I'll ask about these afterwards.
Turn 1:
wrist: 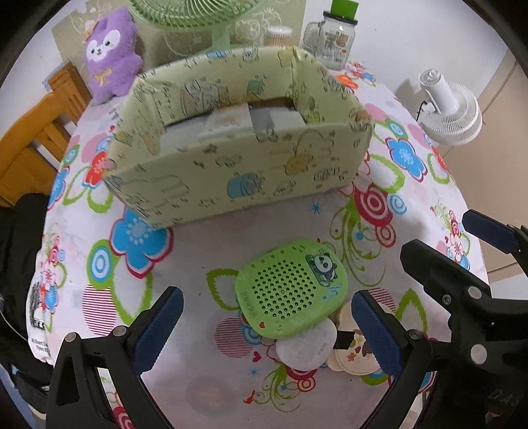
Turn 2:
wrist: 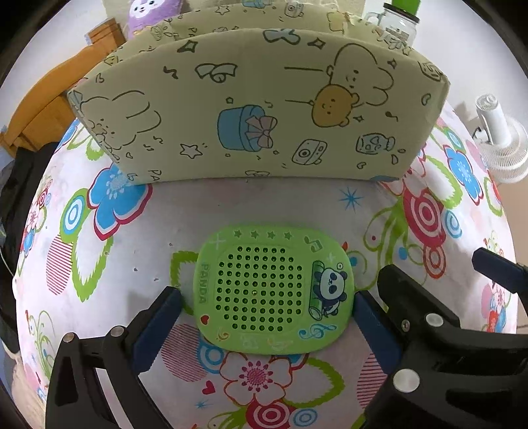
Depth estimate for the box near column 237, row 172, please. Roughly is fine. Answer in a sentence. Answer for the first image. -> The camera is 5 inches from the box near column 237, row 172.
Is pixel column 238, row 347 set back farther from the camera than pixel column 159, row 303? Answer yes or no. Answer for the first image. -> yes
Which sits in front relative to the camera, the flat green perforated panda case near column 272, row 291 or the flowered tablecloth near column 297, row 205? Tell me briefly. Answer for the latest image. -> Should be the flat green perforated panda case.
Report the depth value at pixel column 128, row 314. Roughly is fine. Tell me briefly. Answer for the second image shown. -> Looks like 4 inches.
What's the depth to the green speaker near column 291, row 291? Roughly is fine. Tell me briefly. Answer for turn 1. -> About 6 inches.
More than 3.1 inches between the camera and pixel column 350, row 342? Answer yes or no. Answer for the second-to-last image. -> yes
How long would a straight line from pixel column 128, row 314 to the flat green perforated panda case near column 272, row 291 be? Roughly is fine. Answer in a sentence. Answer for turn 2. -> It's about 4 inches.
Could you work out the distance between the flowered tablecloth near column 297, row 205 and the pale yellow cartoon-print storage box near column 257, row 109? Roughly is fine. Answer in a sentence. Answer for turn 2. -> My estimate is 3 inches.
